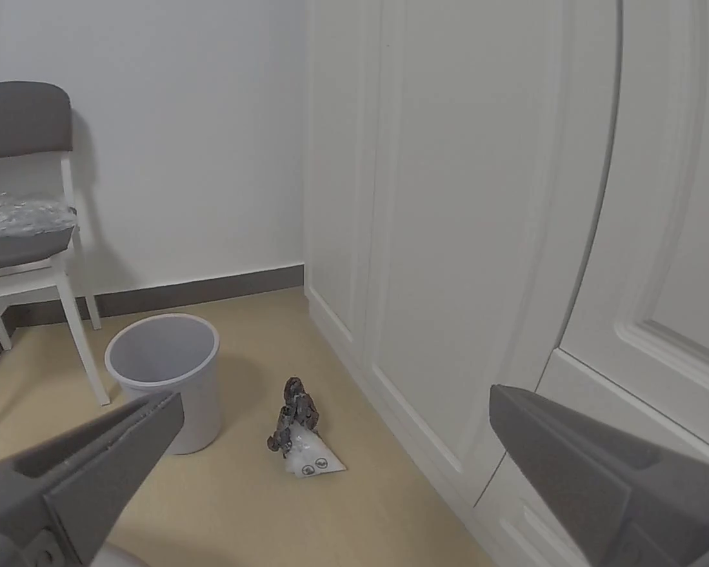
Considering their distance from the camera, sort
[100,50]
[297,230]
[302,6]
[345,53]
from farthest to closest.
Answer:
[297,230] → [302,6] → [100,50] → [345,53]

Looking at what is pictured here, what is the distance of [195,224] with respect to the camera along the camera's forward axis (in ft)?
3.41

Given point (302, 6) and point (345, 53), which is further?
point (302, 6)

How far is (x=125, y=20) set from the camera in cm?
63.6

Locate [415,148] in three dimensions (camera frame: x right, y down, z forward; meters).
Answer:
(0.096, -0.203, 0.479)

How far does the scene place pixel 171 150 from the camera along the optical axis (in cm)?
89.3

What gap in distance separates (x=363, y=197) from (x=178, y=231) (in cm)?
72.3

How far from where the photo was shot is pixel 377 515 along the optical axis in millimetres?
586

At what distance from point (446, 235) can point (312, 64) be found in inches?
23.66

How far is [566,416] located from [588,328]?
0.29 m

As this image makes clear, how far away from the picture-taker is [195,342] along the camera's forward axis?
27.95 inches

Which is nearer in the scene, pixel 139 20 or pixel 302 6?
pixel 139 20

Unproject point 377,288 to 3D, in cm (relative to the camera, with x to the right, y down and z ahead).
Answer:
(4.5, 1.0, 67.0)

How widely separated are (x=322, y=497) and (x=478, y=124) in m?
0.69

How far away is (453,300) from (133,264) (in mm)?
1035

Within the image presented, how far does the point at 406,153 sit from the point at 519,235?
232mm

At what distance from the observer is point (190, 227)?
40.89 inches

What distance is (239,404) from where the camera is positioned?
2.605 ft

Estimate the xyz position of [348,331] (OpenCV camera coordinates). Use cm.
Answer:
(-1.4, 12.2, 85.4)

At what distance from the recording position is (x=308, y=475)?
2.070ft

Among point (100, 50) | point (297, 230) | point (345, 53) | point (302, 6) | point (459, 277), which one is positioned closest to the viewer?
point (459, 277)

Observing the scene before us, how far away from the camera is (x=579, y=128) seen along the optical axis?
0.26 meters

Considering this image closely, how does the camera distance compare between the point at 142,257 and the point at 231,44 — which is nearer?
the point at 231,44
